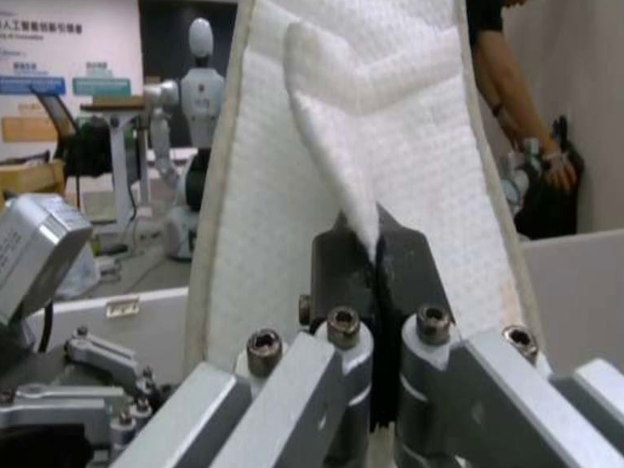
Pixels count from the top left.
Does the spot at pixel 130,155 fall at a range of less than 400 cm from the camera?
yes
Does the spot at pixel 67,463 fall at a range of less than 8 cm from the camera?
no
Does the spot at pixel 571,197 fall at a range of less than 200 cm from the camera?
yes
